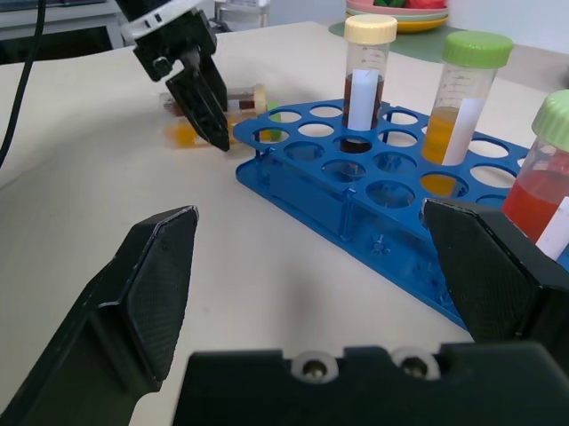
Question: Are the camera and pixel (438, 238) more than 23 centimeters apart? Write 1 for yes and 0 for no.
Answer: 0

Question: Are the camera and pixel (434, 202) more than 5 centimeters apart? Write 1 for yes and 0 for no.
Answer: 1

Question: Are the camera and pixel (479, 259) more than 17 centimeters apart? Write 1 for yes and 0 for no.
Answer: 0

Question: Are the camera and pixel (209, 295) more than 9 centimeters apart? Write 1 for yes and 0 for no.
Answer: 1

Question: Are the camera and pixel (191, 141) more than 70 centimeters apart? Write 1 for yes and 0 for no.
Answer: 0

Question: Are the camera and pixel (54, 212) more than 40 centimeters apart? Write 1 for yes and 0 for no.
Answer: 0

